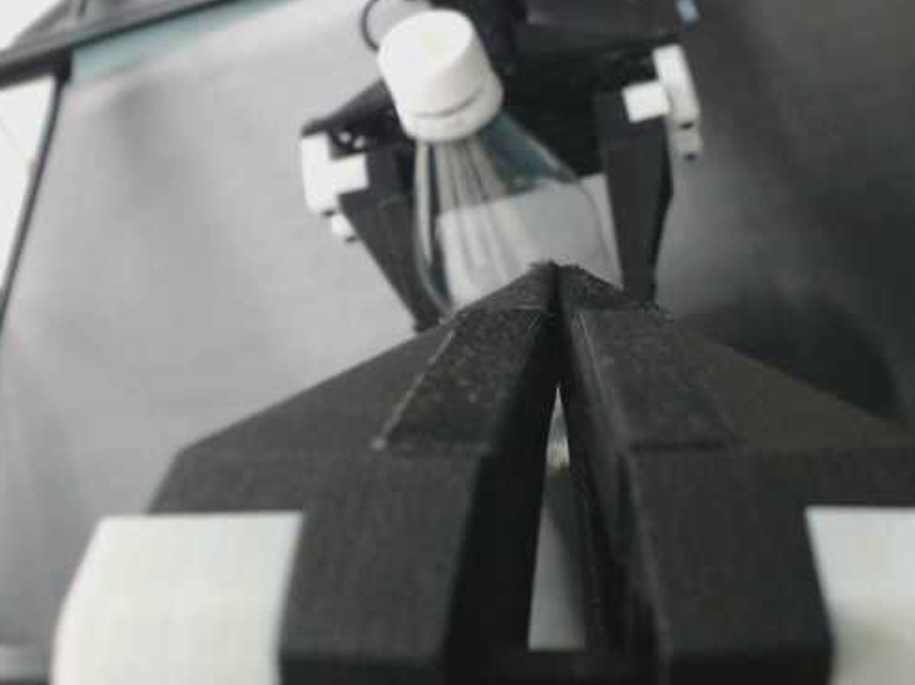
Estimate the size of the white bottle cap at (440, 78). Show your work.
Actual size ≈ 4.2 cm
Edge pixels: (416, 16), (464, 137)
Apparent size = sqrt((464 - 416)^2 + (137 - 16)^2) = 130 px
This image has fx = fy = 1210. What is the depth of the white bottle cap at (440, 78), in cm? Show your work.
Depth = focal length * actual size / apparent size = 1210 * 4.2 / 130 = 39.1 cm
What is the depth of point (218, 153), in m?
0.698
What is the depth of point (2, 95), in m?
0.792
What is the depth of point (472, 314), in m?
0.128
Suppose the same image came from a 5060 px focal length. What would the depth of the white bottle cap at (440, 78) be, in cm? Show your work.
Depth = focal length * actual size / apparent size = 5060 * 4.2 / 130 = 163.5 cm
